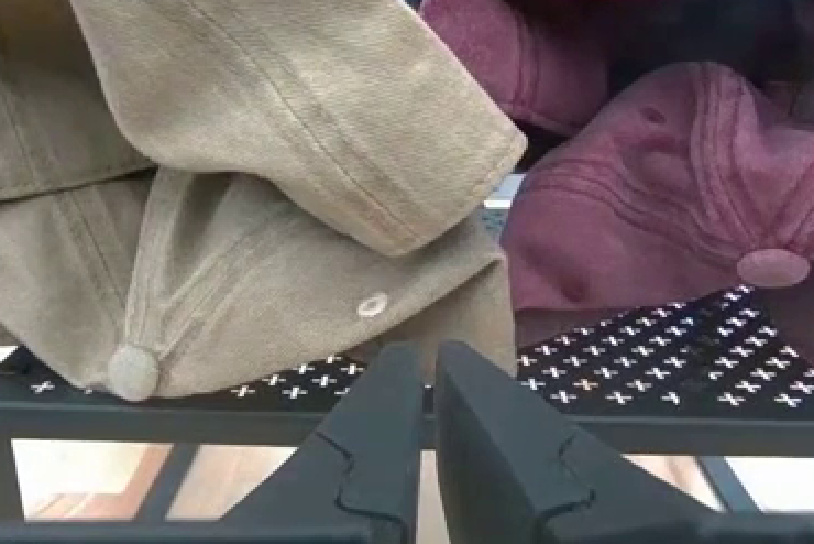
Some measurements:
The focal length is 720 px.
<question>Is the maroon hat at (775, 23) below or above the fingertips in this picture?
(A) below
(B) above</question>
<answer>B</answer>
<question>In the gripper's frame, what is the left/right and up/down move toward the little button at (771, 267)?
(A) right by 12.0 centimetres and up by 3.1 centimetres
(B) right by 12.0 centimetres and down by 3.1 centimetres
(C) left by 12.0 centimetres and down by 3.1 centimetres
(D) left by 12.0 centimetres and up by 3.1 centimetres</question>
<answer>B</answer>
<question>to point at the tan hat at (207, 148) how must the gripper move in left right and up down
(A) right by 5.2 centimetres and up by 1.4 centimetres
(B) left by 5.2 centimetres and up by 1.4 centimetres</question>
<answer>B</answer>
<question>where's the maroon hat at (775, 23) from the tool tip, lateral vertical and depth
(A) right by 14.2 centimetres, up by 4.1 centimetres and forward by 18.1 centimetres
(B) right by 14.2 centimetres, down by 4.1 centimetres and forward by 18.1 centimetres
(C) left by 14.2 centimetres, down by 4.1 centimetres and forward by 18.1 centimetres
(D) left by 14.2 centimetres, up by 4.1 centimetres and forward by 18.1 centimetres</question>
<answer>A</answer>
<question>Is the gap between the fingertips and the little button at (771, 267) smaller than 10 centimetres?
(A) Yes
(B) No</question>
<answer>B</answer>
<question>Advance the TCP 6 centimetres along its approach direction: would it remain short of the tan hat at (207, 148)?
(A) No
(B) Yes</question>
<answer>B</answer>
